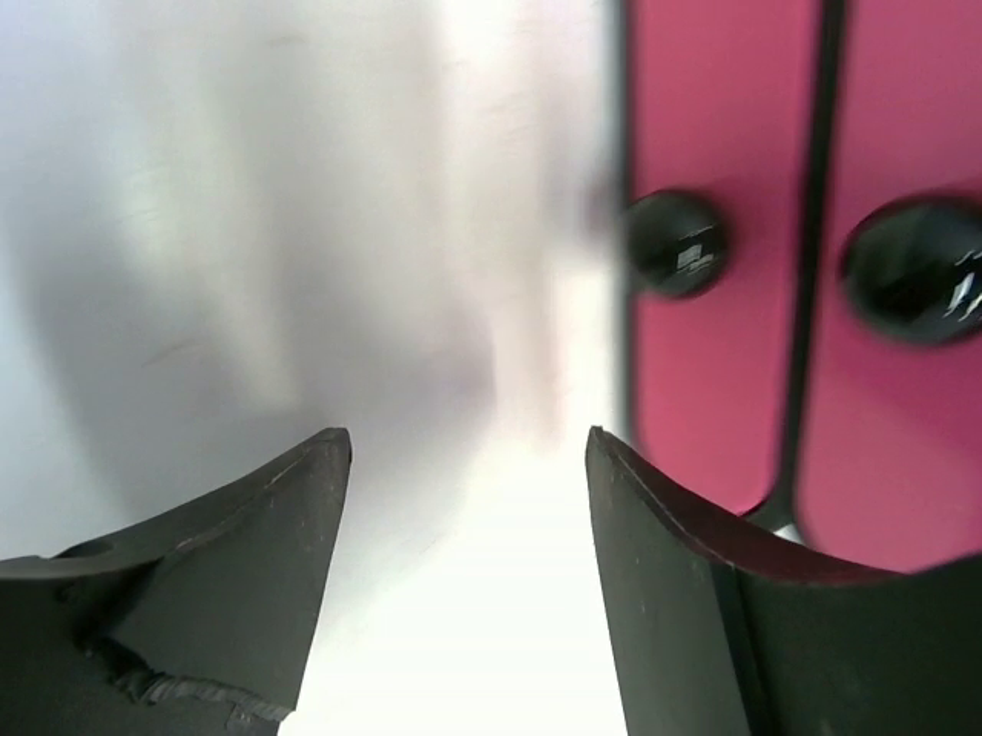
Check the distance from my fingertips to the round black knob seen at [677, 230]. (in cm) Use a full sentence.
From the end effector fingertips to the round black knob seen at [677, 230] it is 7.9 cm.
